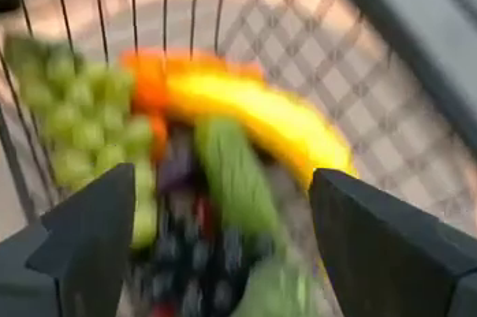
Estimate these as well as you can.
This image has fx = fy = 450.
In the gripper's forward direction, the gap from the tips to the yellow banana located at (264, 115) measures 183 mm.
The along-axis distance from the fingertips to the cucumber located at (231, 170) works out to 146 mm.
Horizontally, the cucumber located at (231, 170) is offset from the gripper to the right.
